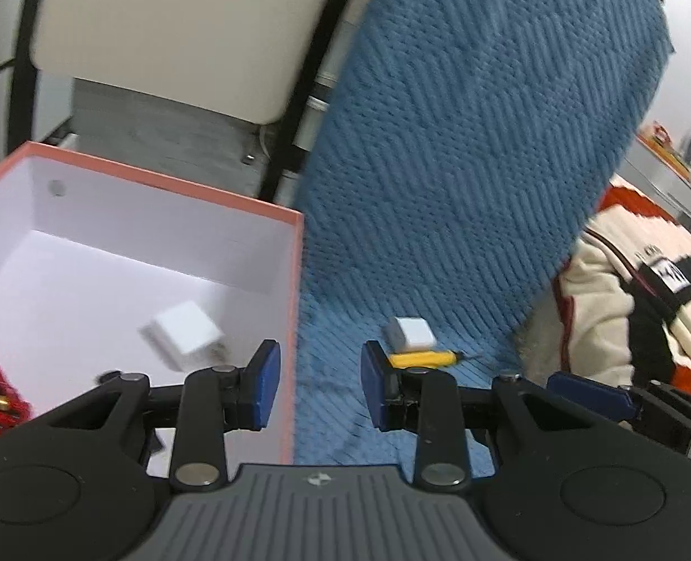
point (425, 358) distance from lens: 0.497m
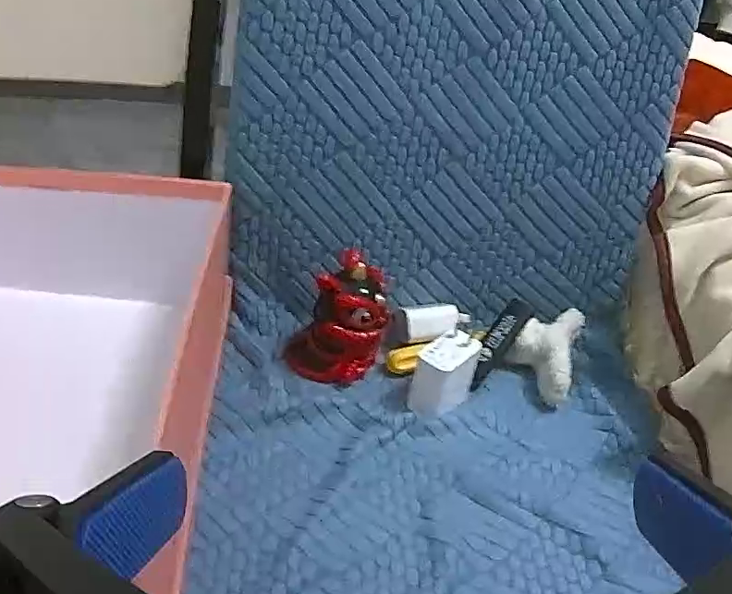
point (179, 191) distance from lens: 0.531m
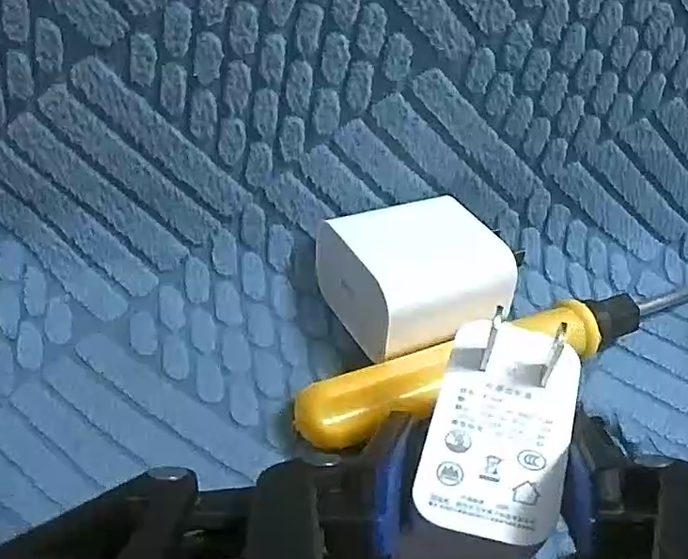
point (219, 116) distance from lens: 0.186m
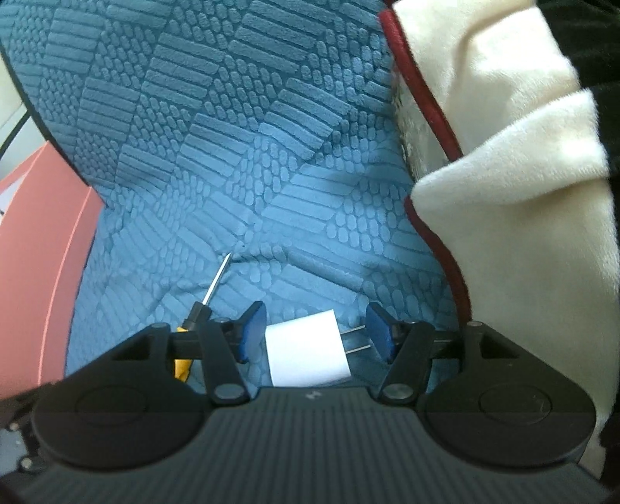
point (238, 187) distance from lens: 0.260m
